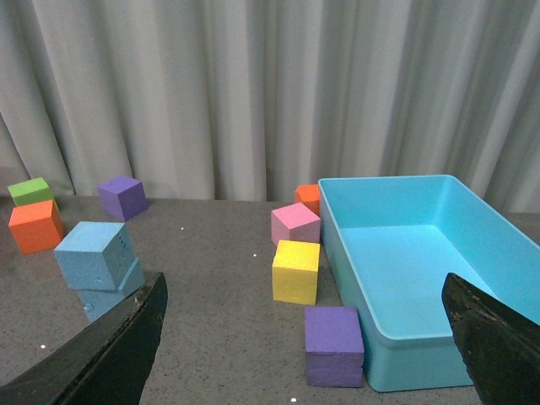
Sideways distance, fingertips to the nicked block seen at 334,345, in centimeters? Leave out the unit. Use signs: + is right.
+5.5
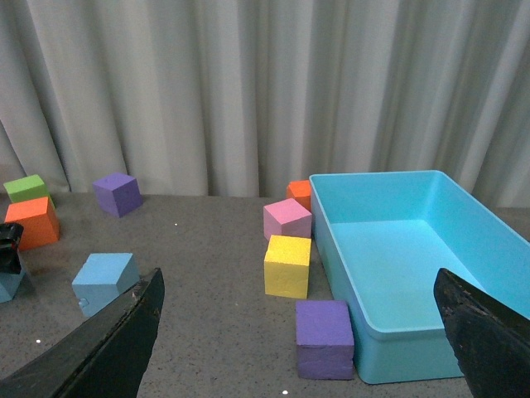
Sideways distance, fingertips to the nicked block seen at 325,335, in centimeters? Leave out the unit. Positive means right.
+5.2
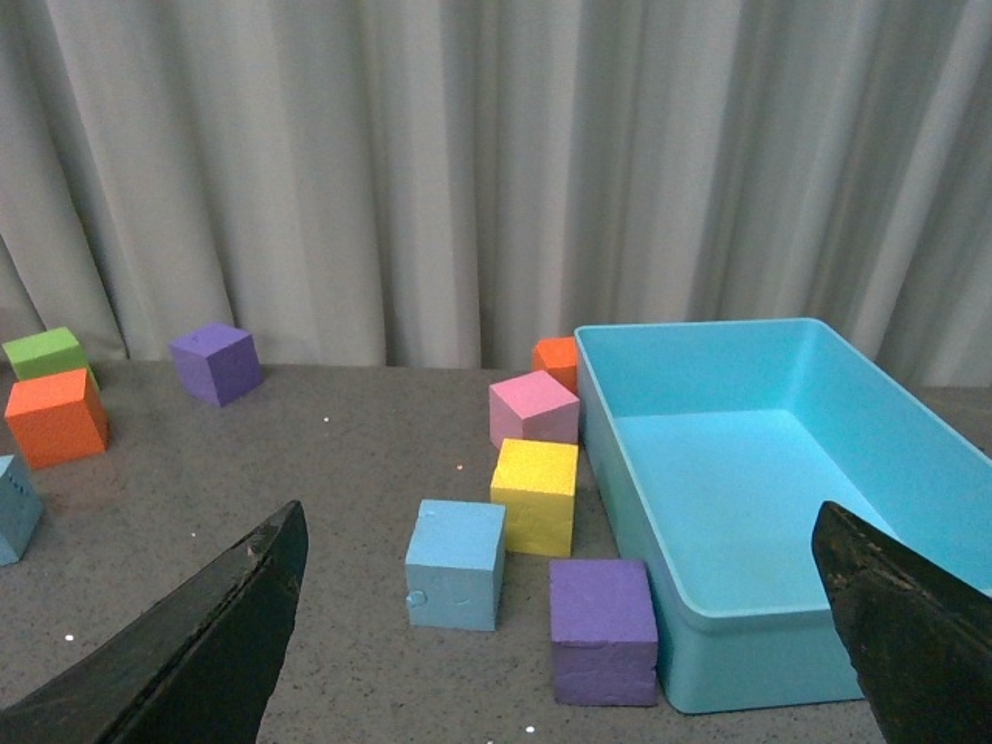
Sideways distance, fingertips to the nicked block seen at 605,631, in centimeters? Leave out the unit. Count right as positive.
+5.0
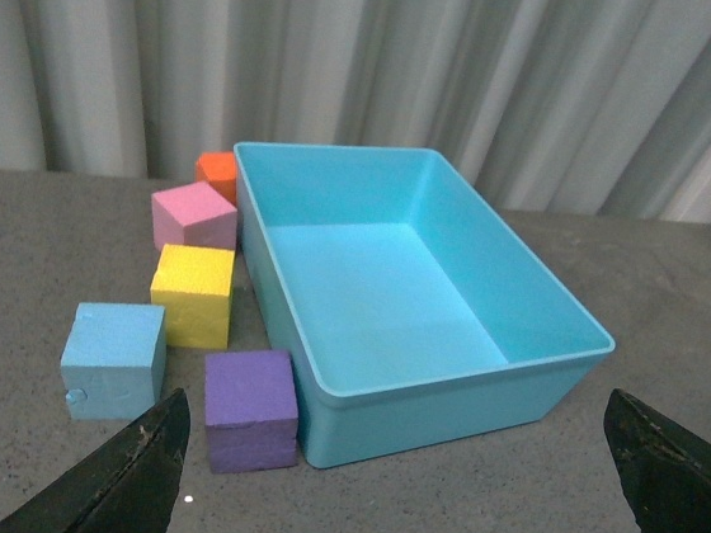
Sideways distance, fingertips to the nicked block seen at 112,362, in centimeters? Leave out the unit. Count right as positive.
-16.0
